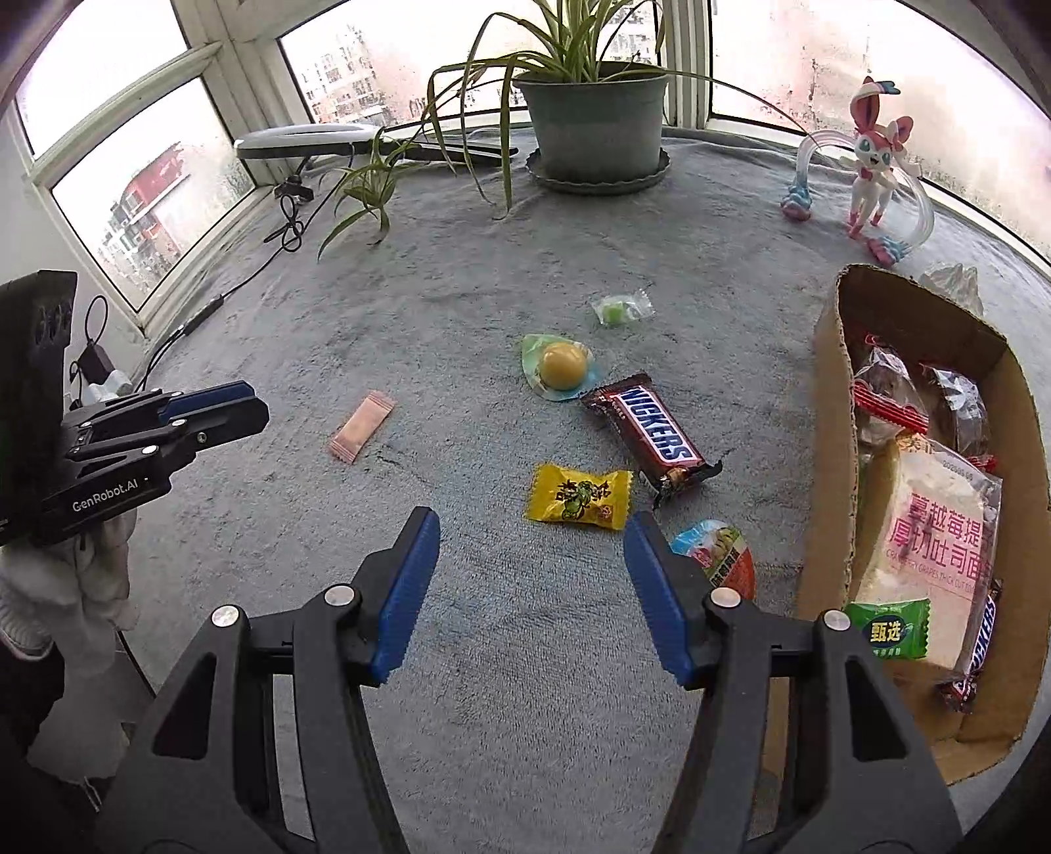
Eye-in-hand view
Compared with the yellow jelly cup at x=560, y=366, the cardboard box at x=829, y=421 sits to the right in the photo.
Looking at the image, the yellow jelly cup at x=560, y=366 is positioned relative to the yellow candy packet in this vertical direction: up.
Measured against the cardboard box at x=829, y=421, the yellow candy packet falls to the left in the image.
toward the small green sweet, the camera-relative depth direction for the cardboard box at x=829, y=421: farther
